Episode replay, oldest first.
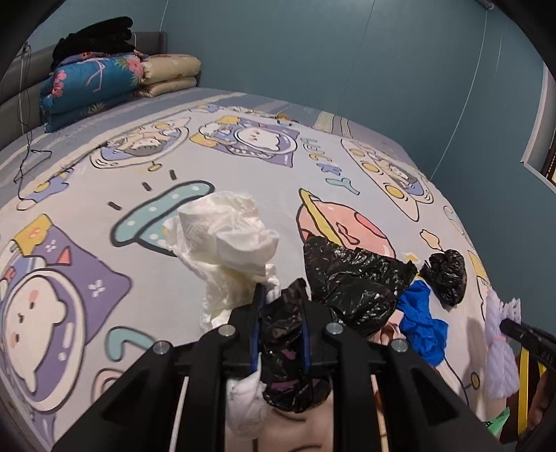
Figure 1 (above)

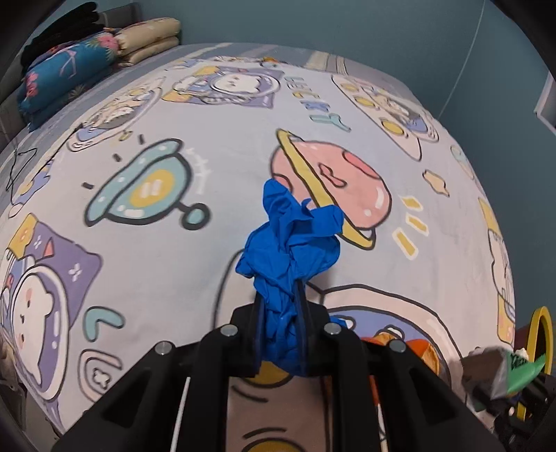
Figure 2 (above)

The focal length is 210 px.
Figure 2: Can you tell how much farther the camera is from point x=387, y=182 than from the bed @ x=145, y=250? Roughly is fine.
I'd say 83 mm.

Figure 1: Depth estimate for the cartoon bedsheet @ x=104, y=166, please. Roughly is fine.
Roughly 292 mm from the viewpoint.

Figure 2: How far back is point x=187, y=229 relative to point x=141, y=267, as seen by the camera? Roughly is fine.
27 mm more distance.

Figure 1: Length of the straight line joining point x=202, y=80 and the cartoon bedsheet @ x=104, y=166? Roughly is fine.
Looks like 1668 mm.

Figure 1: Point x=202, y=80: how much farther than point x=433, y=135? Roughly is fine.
Looks like 278 mm.

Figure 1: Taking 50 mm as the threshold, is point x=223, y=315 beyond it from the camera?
Yes

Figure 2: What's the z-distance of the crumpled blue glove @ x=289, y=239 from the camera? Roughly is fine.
Maybe 121 mm.

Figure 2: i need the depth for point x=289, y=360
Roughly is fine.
It's roughly 94 mm from the lens.

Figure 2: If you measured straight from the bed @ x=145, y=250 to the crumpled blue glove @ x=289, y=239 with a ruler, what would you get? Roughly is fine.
They're about 140 mm apart.

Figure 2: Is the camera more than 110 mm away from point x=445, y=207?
Yes

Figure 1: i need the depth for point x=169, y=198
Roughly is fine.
That's 270 mm.

